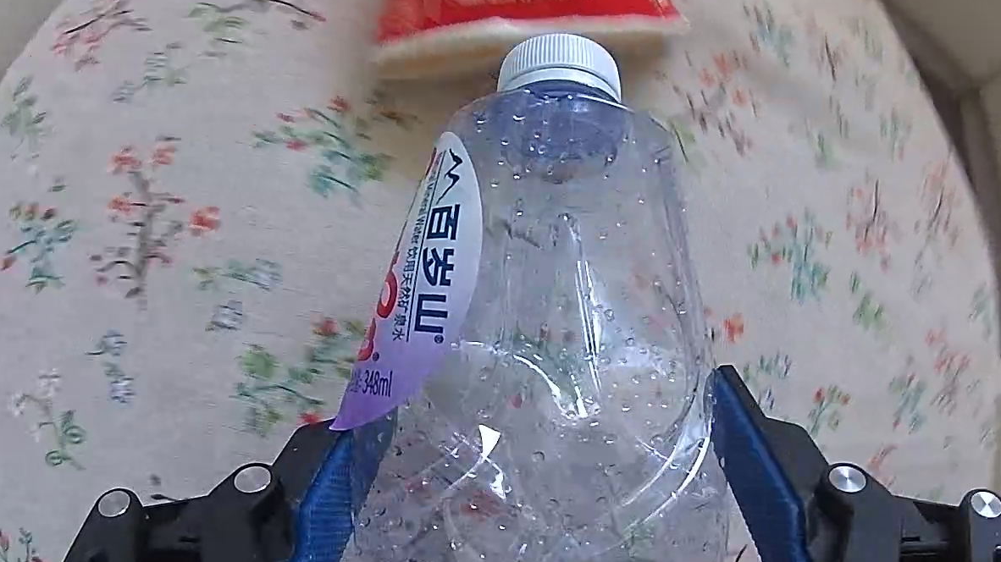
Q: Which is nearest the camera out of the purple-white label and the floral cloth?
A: The purple-white label
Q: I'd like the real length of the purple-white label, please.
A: 0.048 meters
